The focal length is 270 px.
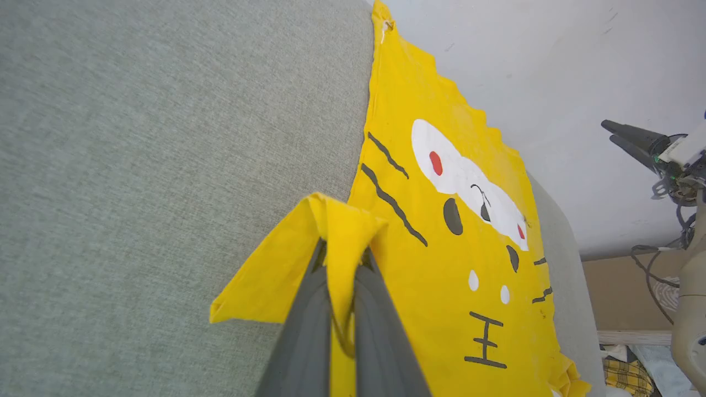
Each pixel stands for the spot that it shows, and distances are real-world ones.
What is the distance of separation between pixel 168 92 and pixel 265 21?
0.096 metres

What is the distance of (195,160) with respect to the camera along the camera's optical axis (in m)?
0.137

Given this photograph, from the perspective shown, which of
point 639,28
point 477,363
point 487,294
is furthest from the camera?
point 639,28

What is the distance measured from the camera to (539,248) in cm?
36.9

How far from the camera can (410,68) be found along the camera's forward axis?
0.988ft

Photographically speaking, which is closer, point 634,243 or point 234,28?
point 234,28

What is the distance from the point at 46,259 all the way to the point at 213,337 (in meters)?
0.072

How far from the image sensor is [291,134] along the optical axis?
17.5 cm

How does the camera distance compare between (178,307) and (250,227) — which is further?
(250,227)

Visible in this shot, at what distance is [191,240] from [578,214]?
3.565ft

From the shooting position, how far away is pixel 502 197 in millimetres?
344

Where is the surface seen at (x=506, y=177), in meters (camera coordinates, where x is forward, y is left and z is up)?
(0.378, -0.214, 0.018)

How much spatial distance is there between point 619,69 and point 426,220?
53.2 cm

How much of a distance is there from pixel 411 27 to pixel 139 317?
0.541m

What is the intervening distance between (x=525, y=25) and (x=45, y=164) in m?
0.589

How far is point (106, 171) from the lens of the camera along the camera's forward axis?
0.116 metres

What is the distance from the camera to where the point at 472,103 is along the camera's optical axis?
23.33 inches

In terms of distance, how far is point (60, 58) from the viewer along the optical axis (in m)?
0.116

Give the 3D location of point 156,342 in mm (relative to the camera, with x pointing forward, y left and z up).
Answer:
(112, 82, -64)

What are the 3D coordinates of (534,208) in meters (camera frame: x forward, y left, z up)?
(0.412, -0.277, -0.028)

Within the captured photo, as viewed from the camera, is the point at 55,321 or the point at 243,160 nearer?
the point at 55,321

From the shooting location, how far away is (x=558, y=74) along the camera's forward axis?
497 mm

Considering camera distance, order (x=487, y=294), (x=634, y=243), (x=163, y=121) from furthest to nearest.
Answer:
(x=634, y=243) > (x=487, y=294) > (x=163, y=121)
